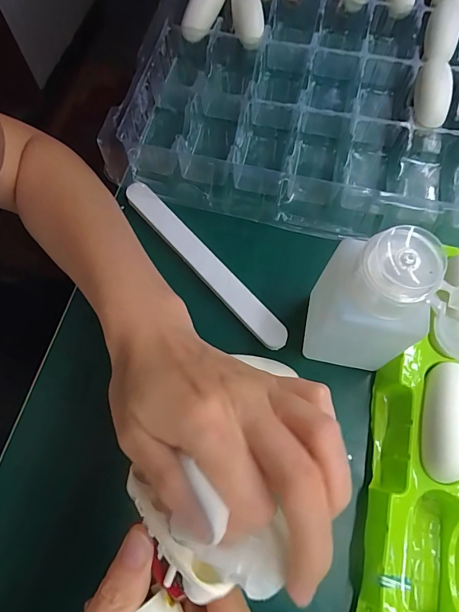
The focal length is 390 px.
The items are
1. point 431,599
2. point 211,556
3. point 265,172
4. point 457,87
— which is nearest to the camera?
point 211,556

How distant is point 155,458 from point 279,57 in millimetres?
358

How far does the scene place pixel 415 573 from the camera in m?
0.213

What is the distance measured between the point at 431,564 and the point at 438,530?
0.063 ft

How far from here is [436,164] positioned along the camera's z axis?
1.074ft

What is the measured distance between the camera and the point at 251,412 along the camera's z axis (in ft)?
0.483

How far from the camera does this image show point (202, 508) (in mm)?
130

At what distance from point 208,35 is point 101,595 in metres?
0.403

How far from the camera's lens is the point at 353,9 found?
378 mm

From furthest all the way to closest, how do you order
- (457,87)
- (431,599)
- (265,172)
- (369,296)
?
(457,87)
(265,172)
(431,599)
(369,296)

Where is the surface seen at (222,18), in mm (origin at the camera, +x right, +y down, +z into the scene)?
(-6, -256, 361)

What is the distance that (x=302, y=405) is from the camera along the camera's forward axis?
0.151 meters

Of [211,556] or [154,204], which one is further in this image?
[154,204]

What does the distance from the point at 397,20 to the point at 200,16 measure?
0.192 meters

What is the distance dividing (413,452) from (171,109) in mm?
321

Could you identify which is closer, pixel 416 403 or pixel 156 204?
pixel 416 403

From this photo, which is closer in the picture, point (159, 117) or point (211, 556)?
point (211, 556)

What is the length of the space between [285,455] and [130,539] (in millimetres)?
72

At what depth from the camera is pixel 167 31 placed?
0.350 meters

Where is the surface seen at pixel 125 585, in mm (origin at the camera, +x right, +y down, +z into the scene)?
(-40, 106, 143)

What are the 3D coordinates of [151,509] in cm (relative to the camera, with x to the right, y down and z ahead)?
(-3.1, 8.2, 15.2)

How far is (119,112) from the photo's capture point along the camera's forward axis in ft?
1.024

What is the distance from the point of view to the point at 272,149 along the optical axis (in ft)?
1.120
